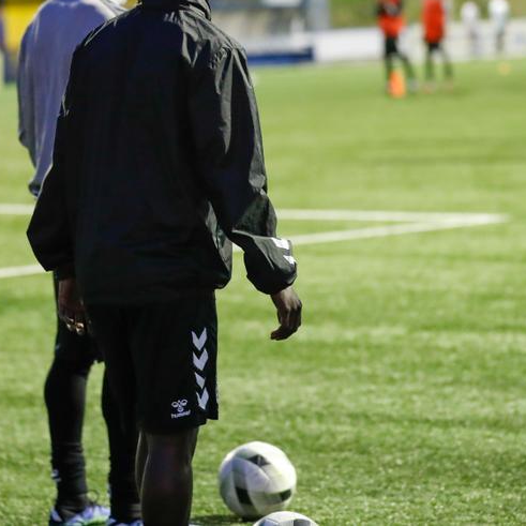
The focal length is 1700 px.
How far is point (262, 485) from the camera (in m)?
6.137
